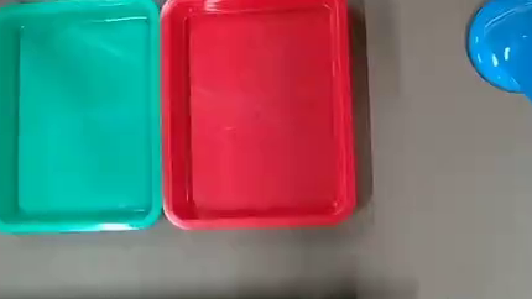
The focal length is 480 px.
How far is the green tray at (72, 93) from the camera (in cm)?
68.8
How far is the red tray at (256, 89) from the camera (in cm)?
66.0
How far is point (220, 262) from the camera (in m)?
0.669
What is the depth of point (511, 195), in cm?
64.3
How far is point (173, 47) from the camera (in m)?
0.673
